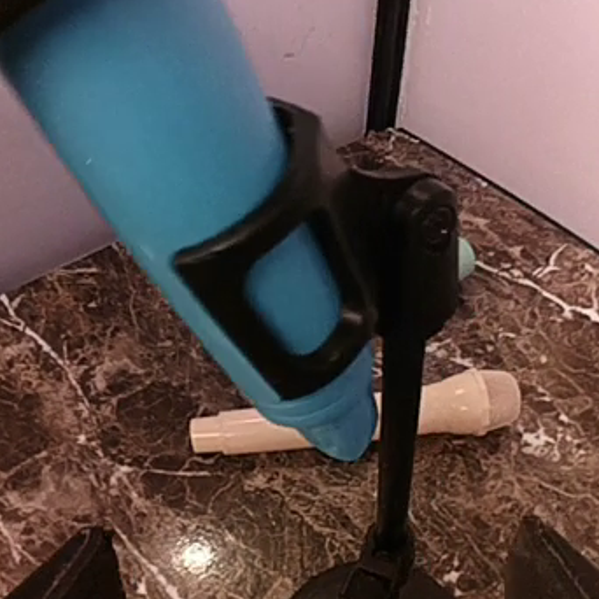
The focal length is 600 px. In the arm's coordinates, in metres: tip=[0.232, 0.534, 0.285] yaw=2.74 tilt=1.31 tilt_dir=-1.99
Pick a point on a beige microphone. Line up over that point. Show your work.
Beige microphone: at (475, 400)
Where the gripper would land: below the image
Gap right in the image: about 0.127 m
Gap up in the image: about 0.202 m
Image right, in the arm's axes = (cos(yaw), sin(yaw)) = (cos(2.74), sin(2.74)) = (-0.920, 0.391)
Image up, in the arm's axes = (-sin(yaw), cos(yaw)) = (-0.391, -0.920)
Move = gap right * image right + gap up * image up = 0.127 * (-0.920, 0.391) + 0.202 * (-0.391, -0.920) = (-0.196, -0.136) m
Target = tip + move = (0.232, 0.534) + (-0.196, -0.136) = (0.036, 0.398) m
Length of the move = sqrt((-0.196)^2 + (-0.136)^2) = 0.239 m
Already lined up (within 0.02 m)? 0.239 >= 0.02, so no
